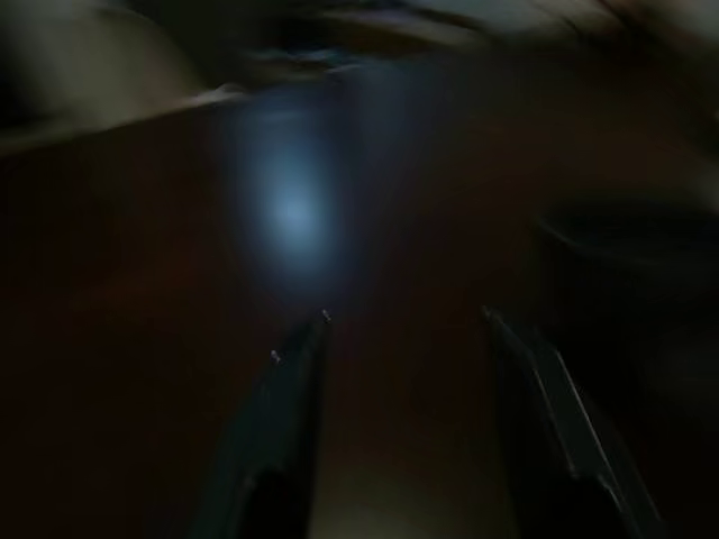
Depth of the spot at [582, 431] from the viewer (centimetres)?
It's 7.1 cm away.
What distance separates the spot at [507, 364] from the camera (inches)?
Somewhere near 3.4 in.
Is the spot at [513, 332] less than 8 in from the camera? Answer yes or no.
yes
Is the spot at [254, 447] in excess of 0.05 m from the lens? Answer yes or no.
yes
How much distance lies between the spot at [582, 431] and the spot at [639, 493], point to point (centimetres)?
I get 1.0 cm.
